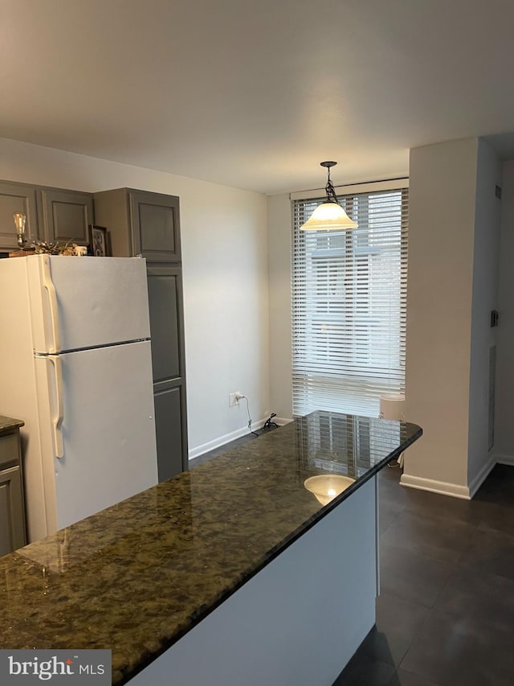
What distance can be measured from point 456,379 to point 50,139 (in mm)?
3053

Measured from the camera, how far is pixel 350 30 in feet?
6.00

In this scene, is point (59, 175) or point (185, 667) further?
point (59, 175)

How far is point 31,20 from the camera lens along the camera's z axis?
1707 millimetres

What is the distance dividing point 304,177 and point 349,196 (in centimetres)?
56

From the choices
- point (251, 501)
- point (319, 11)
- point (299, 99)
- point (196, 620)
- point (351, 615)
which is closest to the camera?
point (196, 620)

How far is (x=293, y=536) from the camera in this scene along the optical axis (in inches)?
48.3

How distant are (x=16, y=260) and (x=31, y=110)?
75 cm

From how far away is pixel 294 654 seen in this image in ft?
5.37

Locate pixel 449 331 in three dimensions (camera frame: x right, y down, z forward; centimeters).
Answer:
(134, -8, 359)

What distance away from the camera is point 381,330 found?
15.7ft

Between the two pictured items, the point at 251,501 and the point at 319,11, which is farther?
the point at 319,11

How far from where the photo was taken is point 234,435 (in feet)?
16.7

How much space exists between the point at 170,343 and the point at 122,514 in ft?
7.45

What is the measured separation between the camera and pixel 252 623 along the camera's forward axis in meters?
1.41

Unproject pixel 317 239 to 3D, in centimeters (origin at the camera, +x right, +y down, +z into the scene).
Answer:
(60, -103, 512)

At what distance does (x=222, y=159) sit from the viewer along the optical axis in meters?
3.73

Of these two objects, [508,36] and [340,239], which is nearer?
[508,36]

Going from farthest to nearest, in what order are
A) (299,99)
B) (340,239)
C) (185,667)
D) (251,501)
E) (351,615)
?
(340,239) > (299,99) > (351,615) > (251,501) > (185,667)

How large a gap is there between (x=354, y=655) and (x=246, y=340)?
11.2 ft

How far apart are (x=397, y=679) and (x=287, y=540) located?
126 centimetres

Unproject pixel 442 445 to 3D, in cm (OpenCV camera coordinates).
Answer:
(133, 73, 370)

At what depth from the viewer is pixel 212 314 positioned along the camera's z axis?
474 cm
